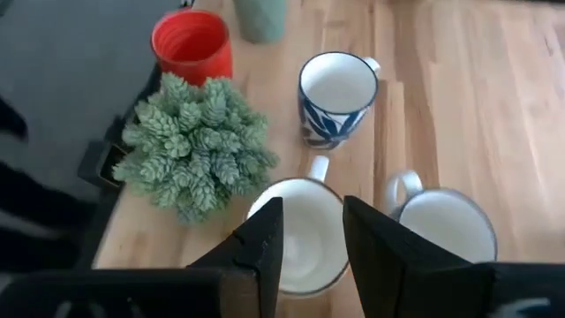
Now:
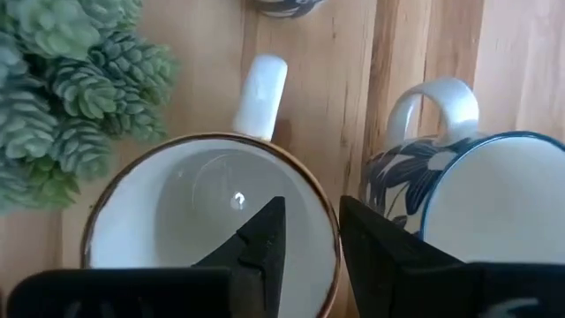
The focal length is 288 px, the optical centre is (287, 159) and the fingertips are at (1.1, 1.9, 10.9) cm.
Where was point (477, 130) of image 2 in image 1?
[420, 192]
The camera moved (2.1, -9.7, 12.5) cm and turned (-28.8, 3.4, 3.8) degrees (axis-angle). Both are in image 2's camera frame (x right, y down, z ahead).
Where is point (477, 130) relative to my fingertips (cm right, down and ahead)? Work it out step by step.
Same point in image 1: (420, 192)
Lens distortion: small
Corrected for the turn = (420, 192) rotated by (28.8, -3.4, -3.8) degrees = (406, 33)
Disparity in y = 33 − 130 = -97 px
Pixels from centre = 33 − 159 = -126 px
Depth = (focal length × move down − pixels from centre × move ahead) ÷ disparity = (288 × (-9.7) − (-126) × 12.5) ÷ (-97) = (-2793.6 − (-1575)) ÷ (-97) = -1218.6 ÷ (-97) = 12.6 cm
Right of the camera = (x − centre x) × depth ÷ focal length = (477 − 287) × 12.6 ÷ 288 = 8.3 cm
Down from the camera = (y − centre y) × depth ÷ focal length = (130 − 159) × 12.6 ÷ 288 = -1.3 cm
Offset = (right, down, depth) − fingertips = (8.3, -1.3, 12.6) − (1.1, 1.9, 10.9) = (7.2, -3.2, 1.7) cm
Between the fingers? no
